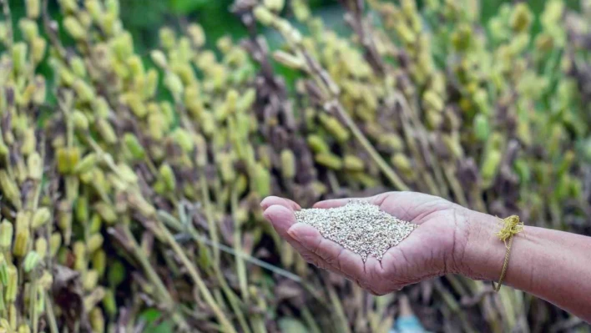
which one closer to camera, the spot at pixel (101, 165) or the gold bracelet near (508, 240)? gold bracelet near (508, 240)
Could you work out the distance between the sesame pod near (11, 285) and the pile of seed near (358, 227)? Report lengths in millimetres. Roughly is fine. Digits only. 273
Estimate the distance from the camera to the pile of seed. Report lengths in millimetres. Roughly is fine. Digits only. 799
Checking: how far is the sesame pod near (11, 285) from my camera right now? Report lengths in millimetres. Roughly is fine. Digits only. 760
